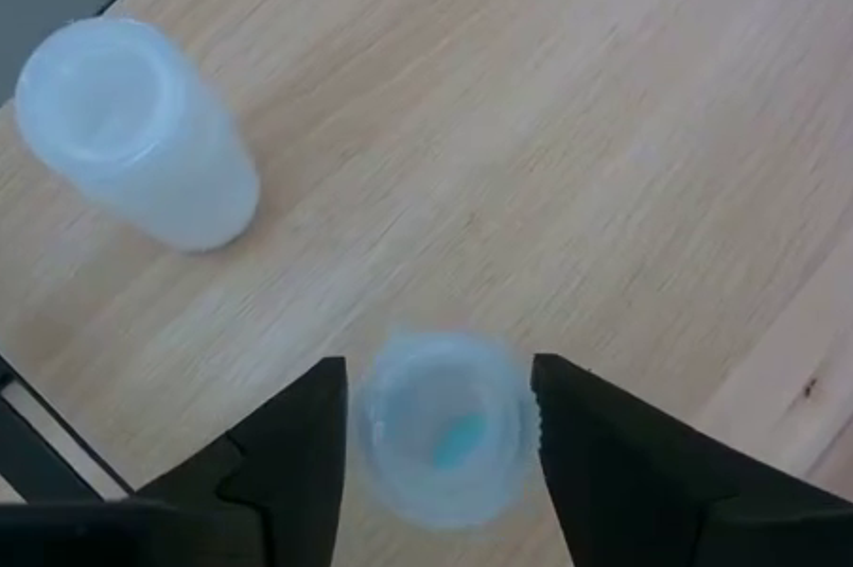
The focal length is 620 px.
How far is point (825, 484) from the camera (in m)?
0.295
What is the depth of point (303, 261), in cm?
16.1
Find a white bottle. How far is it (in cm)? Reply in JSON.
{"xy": [125, 123], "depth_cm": 10.5}
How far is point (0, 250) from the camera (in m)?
0.161
